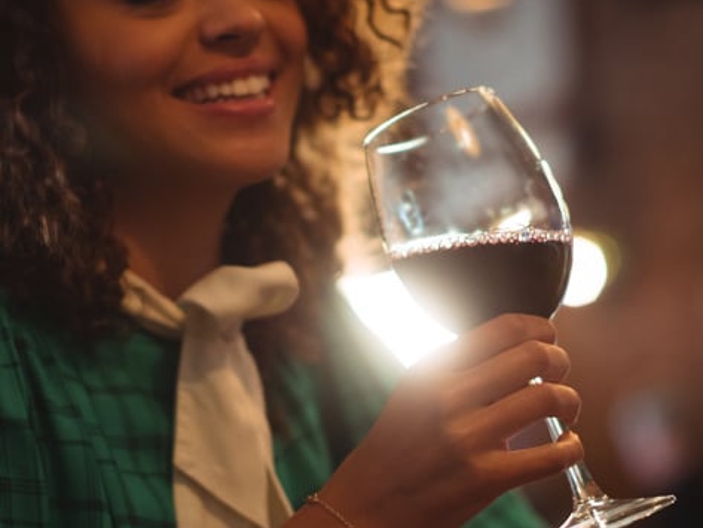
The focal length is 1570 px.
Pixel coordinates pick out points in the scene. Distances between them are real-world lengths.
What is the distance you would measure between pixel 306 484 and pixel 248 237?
0.88 ft

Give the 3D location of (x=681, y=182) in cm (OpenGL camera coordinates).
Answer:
(184, 46, -883)

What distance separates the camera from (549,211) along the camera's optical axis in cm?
111

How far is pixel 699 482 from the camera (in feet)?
22.5

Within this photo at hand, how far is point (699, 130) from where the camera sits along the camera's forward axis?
8.82 meters

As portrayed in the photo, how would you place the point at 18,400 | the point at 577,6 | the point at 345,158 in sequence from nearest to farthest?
the point at 18,400
the point at 345,158
the point at 577,6

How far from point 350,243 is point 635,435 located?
6.55 m

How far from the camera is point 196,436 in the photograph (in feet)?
4.37

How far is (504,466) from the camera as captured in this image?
101 cm

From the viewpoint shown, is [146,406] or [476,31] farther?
[476,31]

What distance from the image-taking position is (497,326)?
101cm

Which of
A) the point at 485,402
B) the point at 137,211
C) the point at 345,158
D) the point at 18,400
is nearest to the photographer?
the point at 485,402

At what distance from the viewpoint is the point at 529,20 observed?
351 inches

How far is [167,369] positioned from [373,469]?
15.1 inches

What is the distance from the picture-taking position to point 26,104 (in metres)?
1.39

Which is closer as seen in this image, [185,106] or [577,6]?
[185,106]

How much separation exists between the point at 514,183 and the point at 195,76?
0.35 meters

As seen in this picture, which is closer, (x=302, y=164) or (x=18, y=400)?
(x=18, y=400)

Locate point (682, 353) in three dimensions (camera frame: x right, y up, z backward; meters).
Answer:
(1.82, -0.49, -8.73)

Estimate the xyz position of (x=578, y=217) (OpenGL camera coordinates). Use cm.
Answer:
(128, 26, -888)

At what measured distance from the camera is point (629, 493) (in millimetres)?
8570

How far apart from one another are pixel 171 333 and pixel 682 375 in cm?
761

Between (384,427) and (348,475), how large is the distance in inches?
1.8
